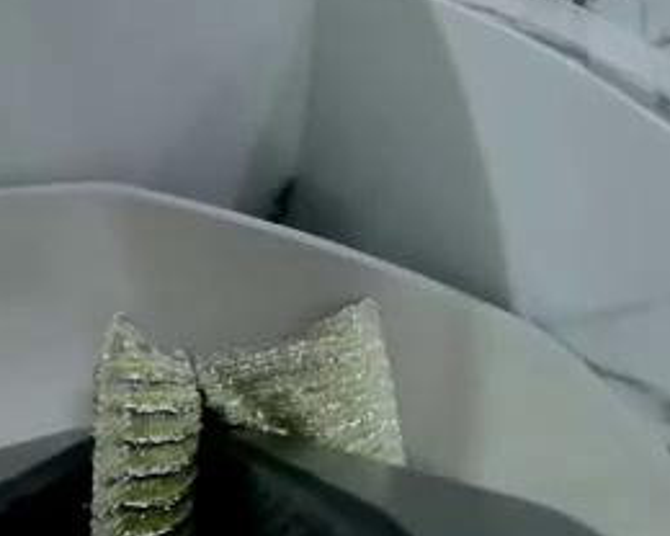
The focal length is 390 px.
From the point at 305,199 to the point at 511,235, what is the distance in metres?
0.086

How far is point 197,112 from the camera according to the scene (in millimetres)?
111

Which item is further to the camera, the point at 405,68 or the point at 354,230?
the point at 354,230

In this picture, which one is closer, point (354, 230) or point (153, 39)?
point (153, 39)

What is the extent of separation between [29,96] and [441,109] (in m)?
0.106

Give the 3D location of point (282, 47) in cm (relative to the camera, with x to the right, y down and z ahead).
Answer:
(-1.2, -6.9, 11.4)

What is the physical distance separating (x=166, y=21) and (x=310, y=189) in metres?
0.086

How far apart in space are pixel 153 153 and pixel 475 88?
0.092m

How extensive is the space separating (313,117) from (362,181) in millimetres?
31

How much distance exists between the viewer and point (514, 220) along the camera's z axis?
9.6cm

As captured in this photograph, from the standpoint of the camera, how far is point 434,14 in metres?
0.089

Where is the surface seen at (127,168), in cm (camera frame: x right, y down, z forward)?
(-6.3, -3.1, 10.8)

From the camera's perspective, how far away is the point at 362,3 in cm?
10.2

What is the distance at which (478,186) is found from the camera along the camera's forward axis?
0.331ft

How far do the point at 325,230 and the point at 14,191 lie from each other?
11.4 cm

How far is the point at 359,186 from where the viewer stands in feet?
0.445

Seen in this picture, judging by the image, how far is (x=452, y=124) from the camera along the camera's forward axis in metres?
0.099

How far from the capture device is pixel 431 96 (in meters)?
0.100

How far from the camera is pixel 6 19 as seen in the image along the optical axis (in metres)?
0.055

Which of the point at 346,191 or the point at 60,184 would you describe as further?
the point at 346,191

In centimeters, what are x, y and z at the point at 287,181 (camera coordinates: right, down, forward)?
(-1.9, -3.6, 16.2)
